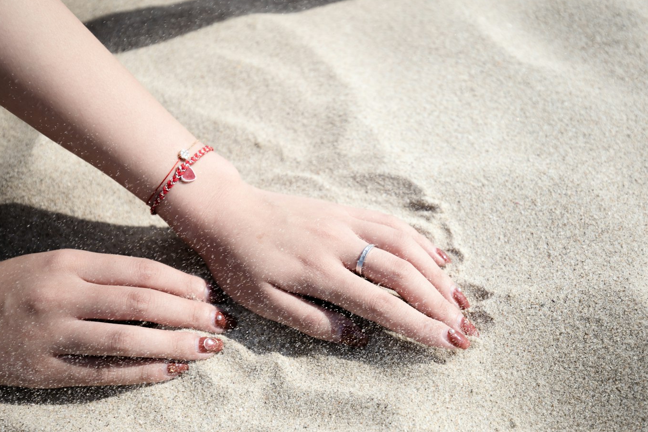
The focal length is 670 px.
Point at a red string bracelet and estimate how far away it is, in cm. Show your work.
Location: (181, 176)
Edge pixels: (151, 214), (208, 146)
Span in the image = sqrt((208 - 151)^2 + (214 - 146)^2) = 89 px
Actual span ≈ 5.2 cm
Depth = focal length * actual span / span in the image = 670 * 5.2 / 89 = 39.1 cm
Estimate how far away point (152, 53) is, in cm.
53.2
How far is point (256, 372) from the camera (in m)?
0.367
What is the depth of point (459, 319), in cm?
37.5
